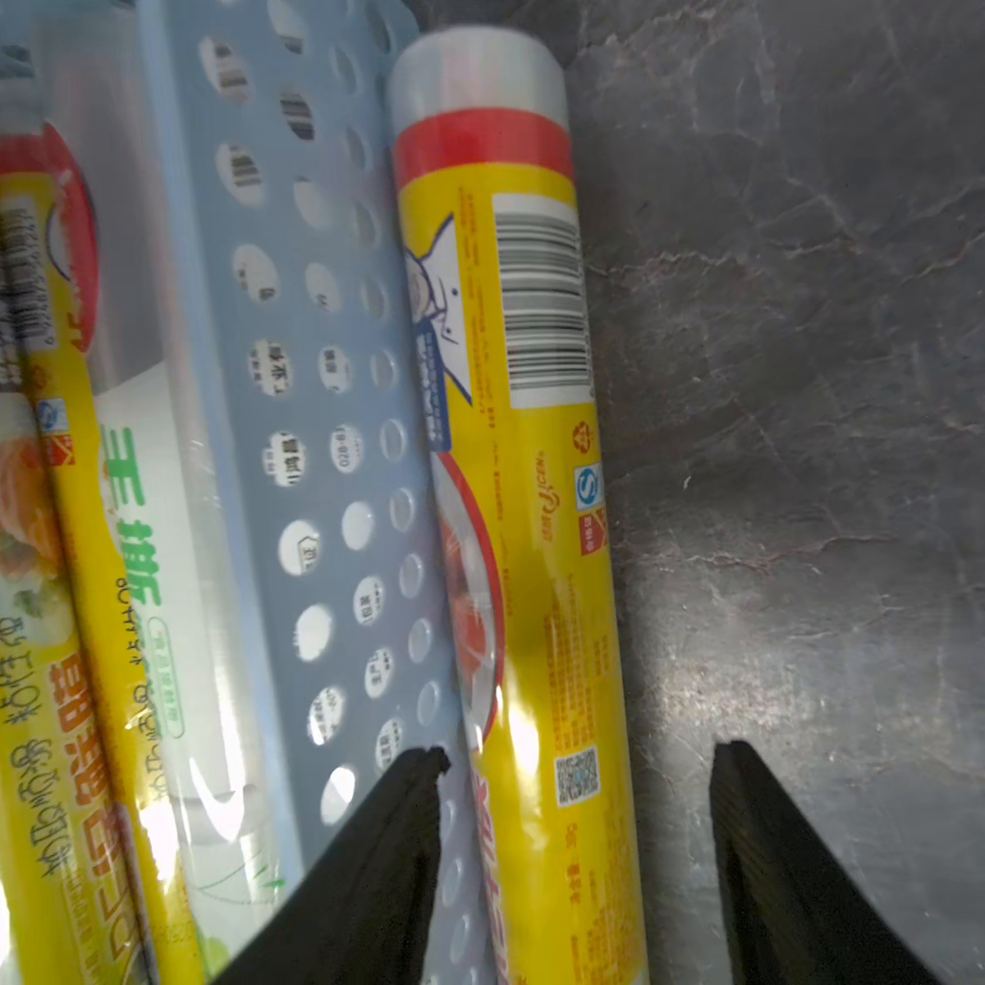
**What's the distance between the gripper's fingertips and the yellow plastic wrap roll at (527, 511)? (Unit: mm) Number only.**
50

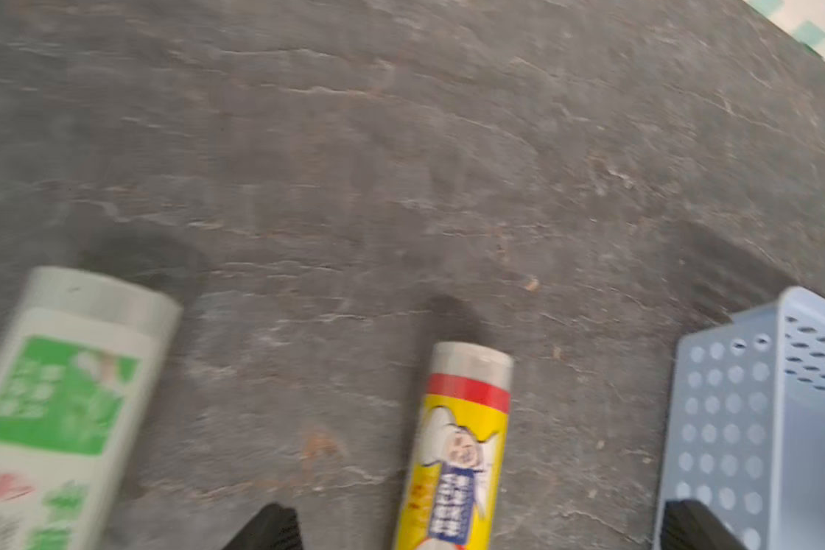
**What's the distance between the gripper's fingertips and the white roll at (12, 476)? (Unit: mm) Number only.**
153

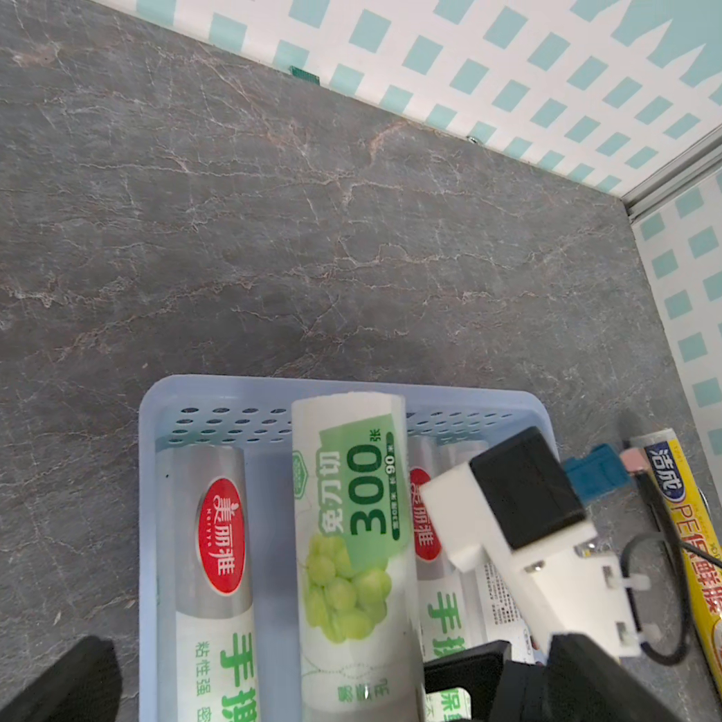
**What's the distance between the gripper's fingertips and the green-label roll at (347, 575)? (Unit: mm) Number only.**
65

